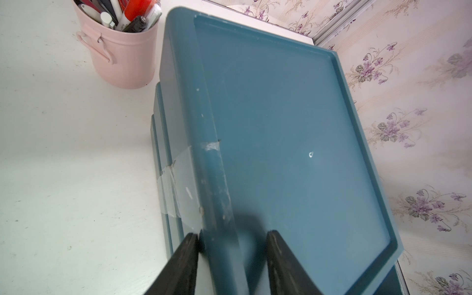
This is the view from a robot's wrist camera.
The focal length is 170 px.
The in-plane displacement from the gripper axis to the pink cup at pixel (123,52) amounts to 0.143 m left and 0.092 m up.
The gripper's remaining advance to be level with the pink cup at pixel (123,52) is 0.181 m.
